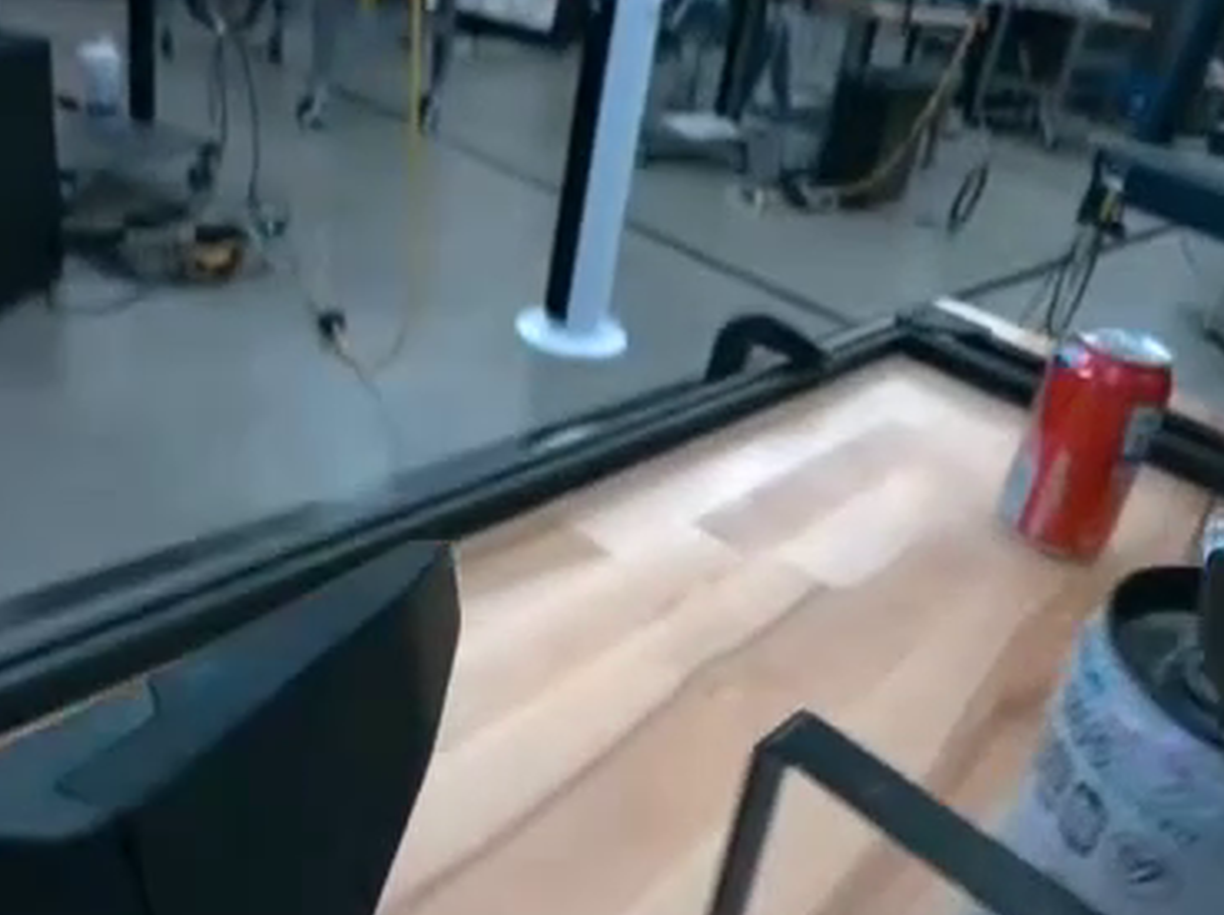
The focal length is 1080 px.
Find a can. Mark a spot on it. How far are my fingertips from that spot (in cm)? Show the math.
Where the fingertips would meet: at (835, 592), depth ≈ 11.0 cm
Can: at (1099, 409), depth ≈ 57.6 cm
Ahead = object depth - fingertip depth = 57.6 - 11.0 = 46.6 cm
Right of the fingertips ≈ 18.5 cm
Down from the fingertips ≈ -1.6 cm
Straight-line distance = √(ahead² + right² + down²) = √(46.6² + 18.5² + (-1.6)²) = 50.2 cm
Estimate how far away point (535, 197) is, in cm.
351.3
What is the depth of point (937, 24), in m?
4.617
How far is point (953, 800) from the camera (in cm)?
40.4
